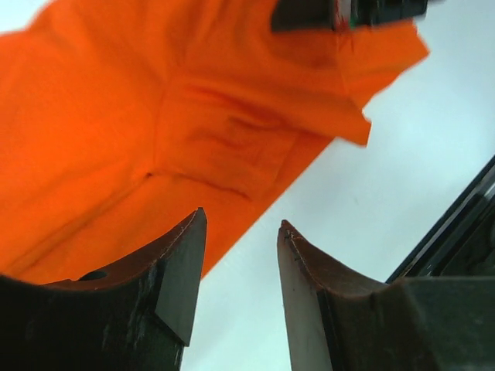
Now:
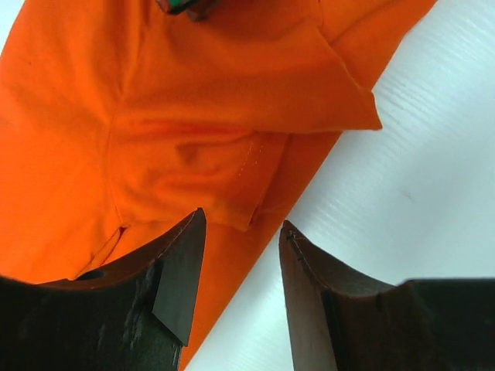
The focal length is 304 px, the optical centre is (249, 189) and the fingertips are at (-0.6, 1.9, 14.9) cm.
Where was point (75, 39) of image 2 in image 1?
[157, 0]
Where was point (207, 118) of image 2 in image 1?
[251, 103]
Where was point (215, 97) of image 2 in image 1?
[258, 89]
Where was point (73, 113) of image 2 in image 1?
[136, 61]
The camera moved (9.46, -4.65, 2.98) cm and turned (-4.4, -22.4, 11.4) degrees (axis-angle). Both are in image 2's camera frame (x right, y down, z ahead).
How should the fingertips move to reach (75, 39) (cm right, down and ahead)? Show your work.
Match in image 1: (157, 0)
Lens distortion: small
Without the rotation = (157, 0) rotated by (4.4, 22.4, -11.4) degrees = (239, -10)
Disparity in x = 239 - 75 = 164 px
Pixels from centre = 239 - 249 = -10 px
Depth = (focal length * move right - pixels from centre * move ahead) / disparity = (304 * 9.46 - (-10) * 2.98) / 164 = (2875.84 - (-29.8)) / 164 = 2905.64 / 164 = 17.7 cm
Right of the camera ≈ -10.3 cm
Down from the camera ≈ -8.9 cm
From the fingertips = (right, down, depth) - fingertips = (-10.3, -8.9, 17.7) - (-0.6, 1.9, 14.9) = (-9.7, -10.8, 2.8) cm
If I closed now, would that point be between the fingertips? no
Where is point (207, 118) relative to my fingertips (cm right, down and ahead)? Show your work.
Match in image 1: (251, 103)
Lens distortion: small
Without the rotation = (251, 103) rotated by (4.4, 22.4, -11.4) degrees = (355, 59)
Disparity in x = 355 - 207 = 148 px
Pixels from centre = 355 - 249 = 106 px
Depth = (focal length * move right - pixels from centre * move ahead) / disparity = (304 * 9.46 - 106 * 2.98) / 148 = (2875.84 - 315.88) / 148 = 2559.96 / 148 = 17.3 cm
Right of the camera = (x - centre x) * depth / focal length = (207 - 249) * 17.3 / 304 = -2.4 cm
Down from the camera = (y - centre y) * depth / focal length = (118 - 189) * 17.3 / 304 = -4.0 cm
From the fingertips = (right, down, depth) - fingertips = (-2.4, -4.0, 17.3) - (-0.6, 1.9, 14.9) = (-1.8, -5.9, 2.4) cm
If I closed now, would that point be between the fingertips? no
